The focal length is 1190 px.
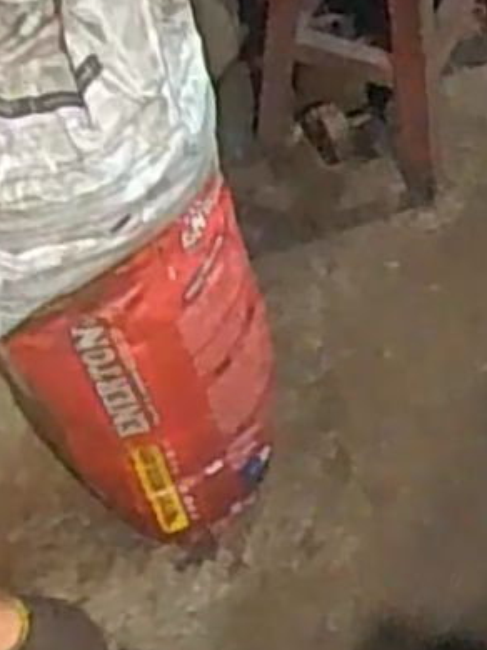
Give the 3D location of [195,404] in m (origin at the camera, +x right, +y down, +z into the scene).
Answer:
(-0.059, 0.101, 1.520)

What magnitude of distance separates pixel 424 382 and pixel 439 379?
25mm

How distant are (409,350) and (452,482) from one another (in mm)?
253

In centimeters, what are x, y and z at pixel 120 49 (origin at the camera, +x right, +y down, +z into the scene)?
(-12.5, -28.4, 126.7)

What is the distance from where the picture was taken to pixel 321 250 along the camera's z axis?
6.703 feet

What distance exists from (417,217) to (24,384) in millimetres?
811

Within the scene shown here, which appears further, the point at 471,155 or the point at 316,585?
the point at 471,155

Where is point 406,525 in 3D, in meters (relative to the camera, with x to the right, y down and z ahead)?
(0.240, 0.298, 1.742)

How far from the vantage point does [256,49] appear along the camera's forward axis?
7.086 ft

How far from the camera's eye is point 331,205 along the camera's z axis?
212.1 cm

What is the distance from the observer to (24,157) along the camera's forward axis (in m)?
1.208

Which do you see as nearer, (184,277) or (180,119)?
(180,119)

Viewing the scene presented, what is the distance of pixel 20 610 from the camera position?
31.09 inches

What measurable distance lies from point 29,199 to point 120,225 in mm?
113

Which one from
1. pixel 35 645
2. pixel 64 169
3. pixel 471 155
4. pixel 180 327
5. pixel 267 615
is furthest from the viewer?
pixel 471 155

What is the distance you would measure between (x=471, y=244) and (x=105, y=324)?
0.844 metres

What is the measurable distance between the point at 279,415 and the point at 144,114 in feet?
2.334

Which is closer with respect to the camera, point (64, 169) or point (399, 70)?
point (64, 169)

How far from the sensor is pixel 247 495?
177.9 cm

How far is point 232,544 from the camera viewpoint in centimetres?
174.4

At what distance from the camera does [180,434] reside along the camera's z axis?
61.36 inches

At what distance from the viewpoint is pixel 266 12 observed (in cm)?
209.6

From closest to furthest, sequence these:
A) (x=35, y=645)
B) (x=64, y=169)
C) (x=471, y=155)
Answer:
(x=35, y=645)
(x=64, y=169)
(x=471, y=155)
